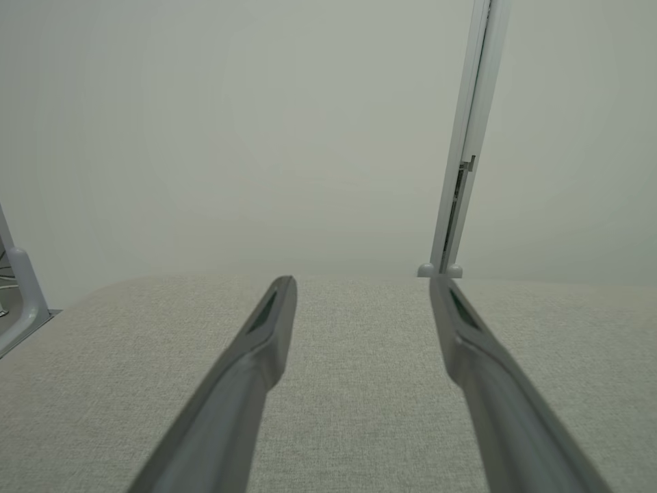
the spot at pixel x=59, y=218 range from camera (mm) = 769
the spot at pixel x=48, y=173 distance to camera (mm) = 727
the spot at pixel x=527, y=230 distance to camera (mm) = 757
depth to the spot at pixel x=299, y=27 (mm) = 604
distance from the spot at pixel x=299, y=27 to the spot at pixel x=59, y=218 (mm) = 638
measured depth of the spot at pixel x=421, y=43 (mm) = 608
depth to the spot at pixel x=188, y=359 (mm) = 311
